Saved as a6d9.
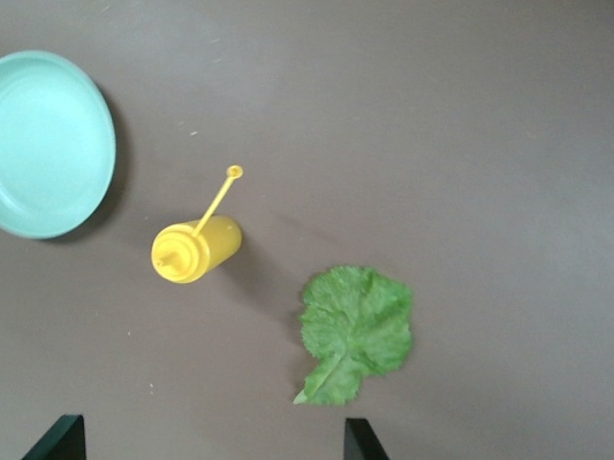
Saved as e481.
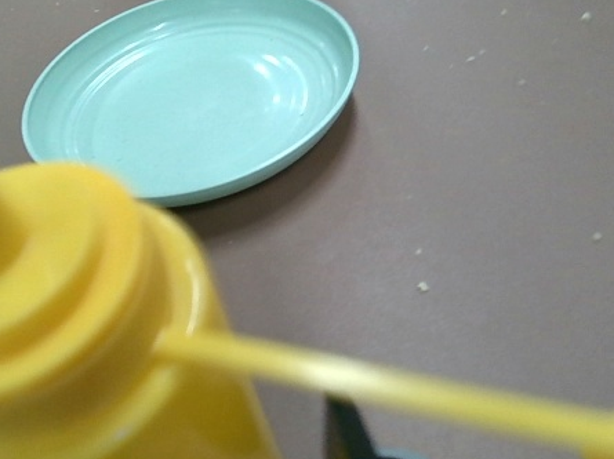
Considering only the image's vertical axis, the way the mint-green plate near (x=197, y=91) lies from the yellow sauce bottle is up.
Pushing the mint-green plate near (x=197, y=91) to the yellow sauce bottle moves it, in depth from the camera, closer
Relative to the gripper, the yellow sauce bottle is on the left.
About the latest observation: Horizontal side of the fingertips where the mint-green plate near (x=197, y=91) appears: left
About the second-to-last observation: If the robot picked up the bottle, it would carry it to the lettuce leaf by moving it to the right in the frame.
